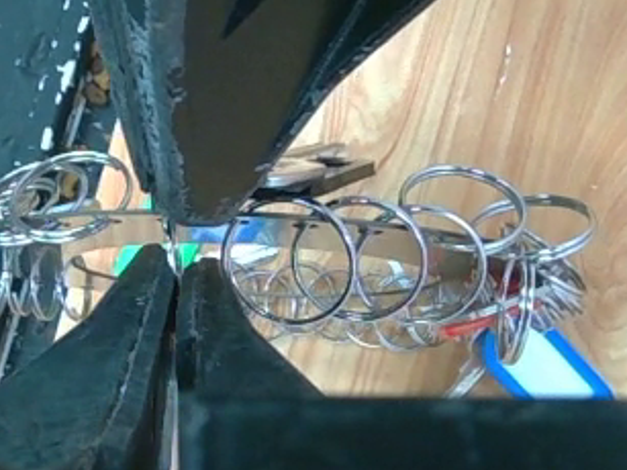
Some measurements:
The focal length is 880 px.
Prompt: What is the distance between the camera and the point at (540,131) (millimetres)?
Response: The point at (540,131) sits about 280 mm away.

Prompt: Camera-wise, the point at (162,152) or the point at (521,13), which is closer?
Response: The nearer one is the point at (162,152).

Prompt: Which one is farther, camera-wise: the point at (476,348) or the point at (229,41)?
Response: The point at (476,348) lies farther out.

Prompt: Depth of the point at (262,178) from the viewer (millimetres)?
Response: It's about 128 mm away.

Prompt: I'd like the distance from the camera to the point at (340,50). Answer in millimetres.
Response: Estimated at 117 mm.

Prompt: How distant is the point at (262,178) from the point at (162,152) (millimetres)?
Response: It comes to 21 mm.

